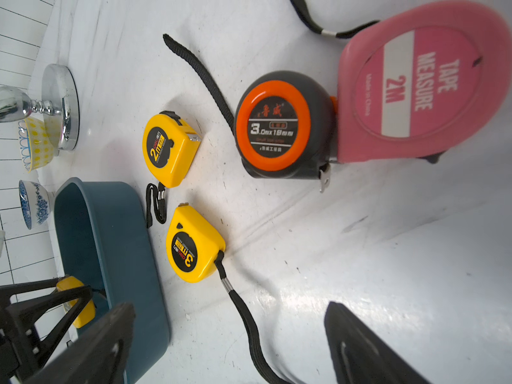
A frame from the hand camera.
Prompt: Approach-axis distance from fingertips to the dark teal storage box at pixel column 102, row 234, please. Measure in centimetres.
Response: approximately 12.1 centimetres

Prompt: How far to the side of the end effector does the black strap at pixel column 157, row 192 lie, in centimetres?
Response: left 8.1 centimetres

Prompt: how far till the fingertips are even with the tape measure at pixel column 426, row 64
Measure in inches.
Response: approximately 1.5 inches

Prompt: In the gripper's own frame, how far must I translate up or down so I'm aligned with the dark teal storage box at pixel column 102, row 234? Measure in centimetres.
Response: down 5.1 centimetres

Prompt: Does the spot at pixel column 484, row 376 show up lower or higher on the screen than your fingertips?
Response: lower

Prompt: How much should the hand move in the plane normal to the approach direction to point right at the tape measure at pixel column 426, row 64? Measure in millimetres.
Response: right 80 millimetres, then up 92 millimetres

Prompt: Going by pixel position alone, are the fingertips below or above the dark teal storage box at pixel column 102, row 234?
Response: below

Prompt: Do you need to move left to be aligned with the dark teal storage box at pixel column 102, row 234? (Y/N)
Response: Y

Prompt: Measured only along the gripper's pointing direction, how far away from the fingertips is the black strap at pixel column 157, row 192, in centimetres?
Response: approximately 15.1 centimetres

